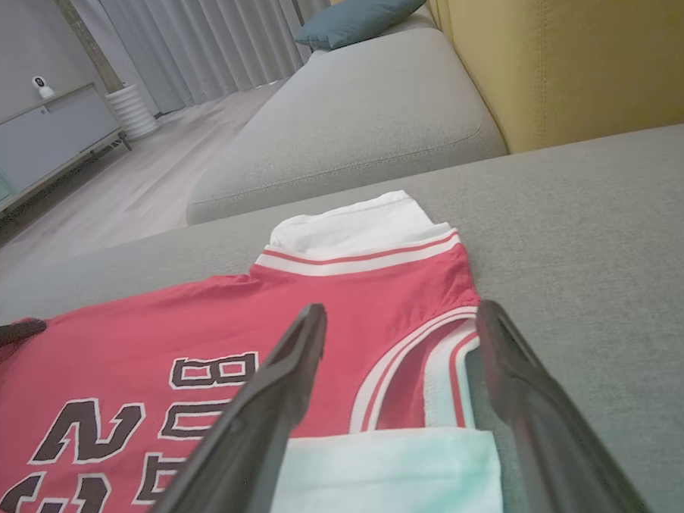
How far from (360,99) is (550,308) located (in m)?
0.652

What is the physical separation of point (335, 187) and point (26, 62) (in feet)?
10.733

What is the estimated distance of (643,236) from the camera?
0.214 m

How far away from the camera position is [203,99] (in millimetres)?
3932

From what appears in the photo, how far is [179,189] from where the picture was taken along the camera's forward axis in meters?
1.936

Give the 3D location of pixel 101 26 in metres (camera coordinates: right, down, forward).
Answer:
(-2.030, -1.957, 3.525)

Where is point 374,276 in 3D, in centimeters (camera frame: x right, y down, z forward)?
(2.3, 1.4, 25.6)

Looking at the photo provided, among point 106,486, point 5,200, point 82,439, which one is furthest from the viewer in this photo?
point 5,200

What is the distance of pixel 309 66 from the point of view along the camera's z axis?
1.362m

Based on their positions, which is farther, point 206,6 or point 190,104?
point 190,104

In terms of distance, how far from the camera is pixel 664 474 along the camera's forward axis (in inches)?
4.76

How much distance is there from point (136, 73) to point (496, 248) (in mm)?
4456

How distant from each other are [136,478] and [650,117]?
0.610m

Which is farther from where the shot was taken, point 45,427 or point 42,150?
point 42,150

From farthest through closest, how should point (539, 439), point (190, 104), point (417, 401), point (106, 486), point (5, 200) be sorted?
point (190, 104), point (5, 200), point (106, 486), point (417, 401), point (539, 439)

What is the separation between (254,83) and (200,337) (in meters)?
3.930

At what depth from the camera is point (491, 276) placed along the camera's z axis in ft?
0.750

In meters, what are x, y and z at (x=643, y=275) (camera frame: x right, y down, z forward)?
(0.173, 0.010, 0.191)

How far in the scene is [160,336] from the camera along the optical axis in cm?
29.3

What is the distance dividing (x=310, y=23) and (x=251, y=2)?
2123mm

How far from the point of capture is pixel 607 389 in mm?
152

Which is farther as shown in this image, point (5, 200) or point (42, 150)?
point (42, 150)

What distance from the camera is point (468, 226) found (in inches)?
11.04
